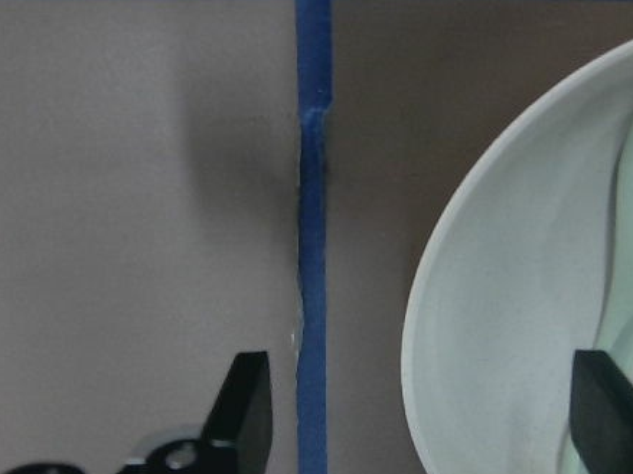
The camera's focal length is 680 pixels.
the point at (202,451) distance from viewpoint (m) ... 0.111
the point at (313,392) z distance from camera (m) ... 0.229
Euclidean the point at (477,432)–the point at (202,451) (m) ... 0.141
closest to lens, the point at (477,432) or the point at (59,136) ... point at (59,136)
